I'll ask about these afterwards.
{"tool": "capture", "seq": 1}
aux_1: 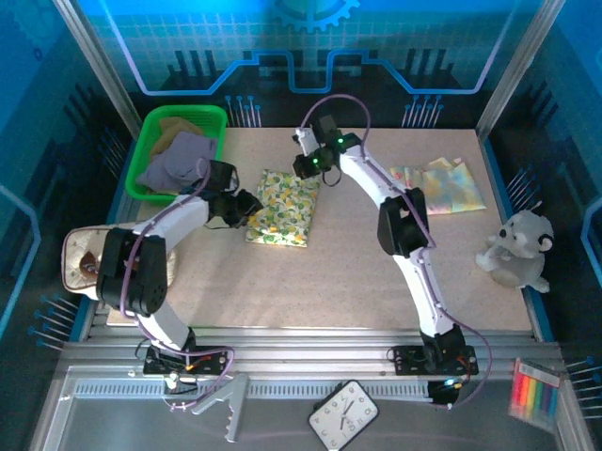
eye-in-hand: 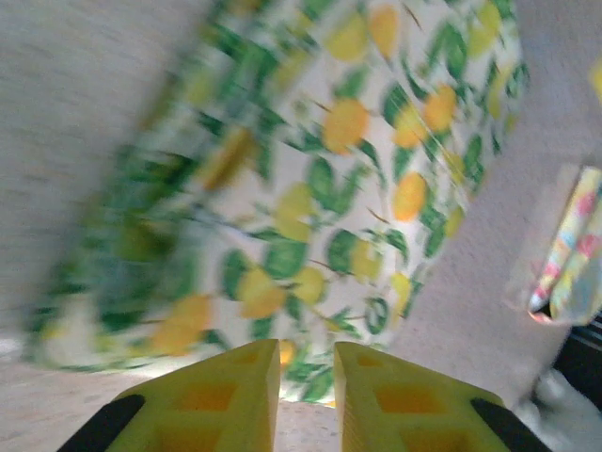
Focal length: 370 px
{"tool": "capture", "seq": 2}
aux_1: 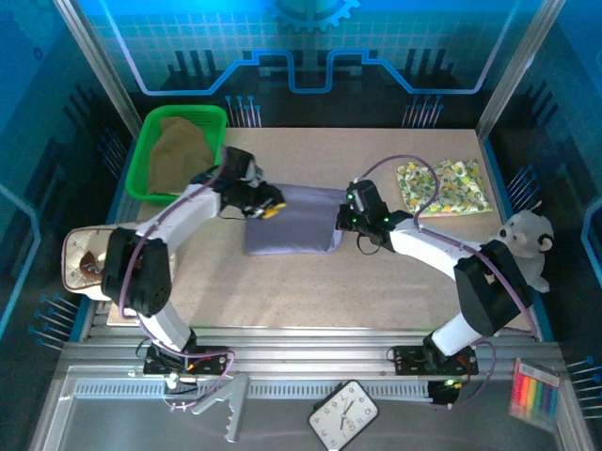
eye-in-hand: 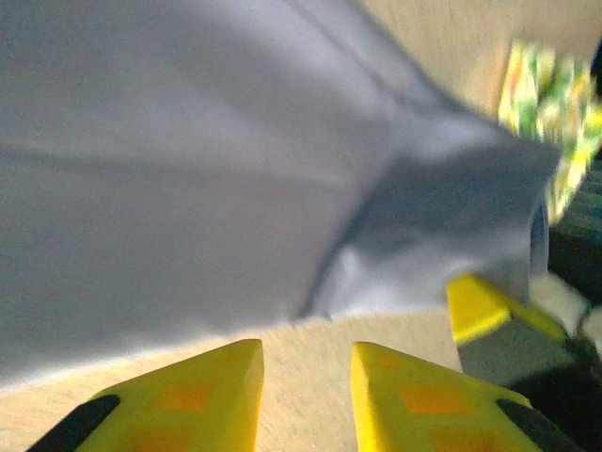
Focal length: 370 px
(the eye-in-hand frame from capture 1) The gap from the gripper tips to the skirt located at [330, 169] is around 0.08 m.
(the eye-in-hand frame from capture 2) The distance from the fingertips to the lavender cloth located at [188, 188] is 0.13 m.
